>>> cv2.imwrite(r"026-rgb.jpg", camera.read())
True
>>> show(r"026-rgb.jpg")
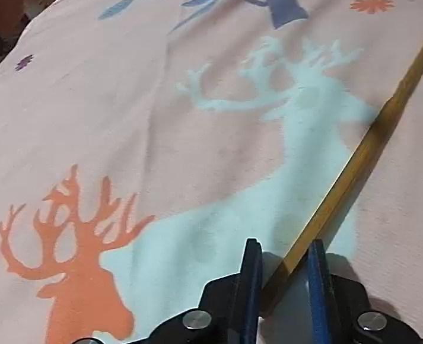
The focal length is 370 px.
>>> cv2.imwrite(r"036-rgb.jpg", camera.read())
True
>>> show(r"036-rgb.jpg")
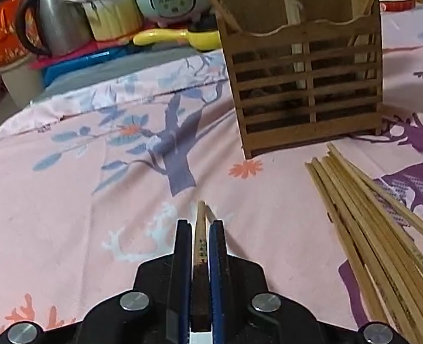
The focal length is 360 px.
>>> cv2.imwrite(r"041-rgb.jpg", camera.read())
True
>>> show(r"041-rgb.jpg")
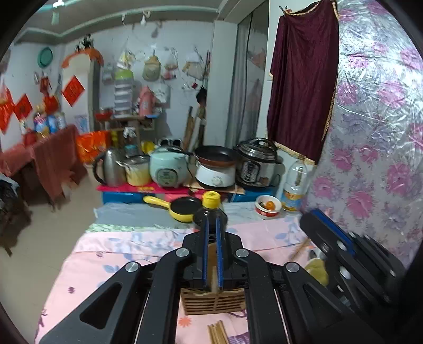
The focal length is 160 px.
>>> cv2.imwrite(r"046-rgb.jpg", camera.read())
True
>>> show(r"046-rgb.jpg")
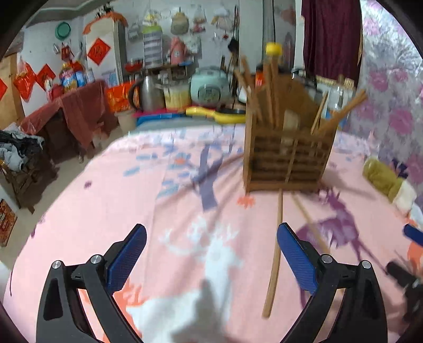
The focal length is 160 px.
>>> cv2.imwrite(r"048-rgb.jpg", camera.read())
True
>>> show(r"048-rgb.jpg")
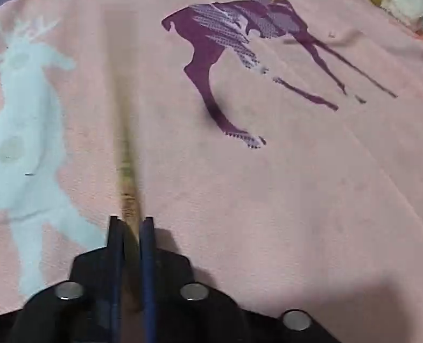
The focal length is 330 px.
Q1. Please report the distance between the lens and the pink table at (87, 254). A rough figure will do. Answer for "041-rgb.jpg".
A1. 39cm.

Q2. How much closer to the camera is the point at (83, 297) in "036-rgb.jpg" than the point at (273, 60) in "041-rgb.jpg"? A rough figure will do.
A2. 58cm.

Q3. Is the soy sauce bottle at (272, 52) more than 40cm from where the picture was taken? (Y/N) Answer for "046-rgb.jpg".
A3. N.

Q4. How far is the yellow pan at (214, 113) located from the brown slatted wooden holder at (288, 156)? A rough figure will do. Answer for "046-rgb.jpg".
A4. 47cm.

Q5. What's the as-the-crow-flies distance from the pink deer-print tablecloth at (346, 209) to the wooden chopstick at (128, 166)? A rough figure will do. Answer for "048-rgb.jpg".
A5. 11cm.

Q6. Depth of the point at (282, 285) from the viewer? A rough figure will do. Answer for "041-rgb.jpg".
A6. 6cm.

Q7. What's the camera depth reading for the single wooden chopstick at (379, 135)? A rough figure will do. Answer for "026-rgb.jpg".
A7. 15cm.

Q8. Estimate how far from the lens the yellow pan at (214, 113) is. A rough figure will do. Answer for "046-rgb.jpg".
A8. 62cm.

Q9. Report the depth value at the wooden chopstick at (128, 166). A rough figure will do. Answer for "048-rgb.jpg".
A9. 14cm.

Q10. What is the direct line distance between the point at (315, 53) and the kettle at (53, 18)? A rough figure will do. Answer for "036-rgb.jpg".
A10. 86cm.

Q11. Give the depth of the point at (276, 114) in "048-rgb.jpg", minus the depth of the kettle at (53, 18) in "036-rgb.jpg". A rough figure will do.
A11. -69cm.

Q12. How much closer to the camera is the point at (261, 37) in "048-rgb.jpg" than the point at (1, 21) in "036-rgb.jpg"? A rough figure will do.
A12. 137cm.

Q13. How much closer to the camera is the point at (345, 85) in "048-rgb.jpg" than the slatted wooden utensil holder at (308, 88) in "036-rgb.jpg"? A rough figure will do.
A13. 8cm.

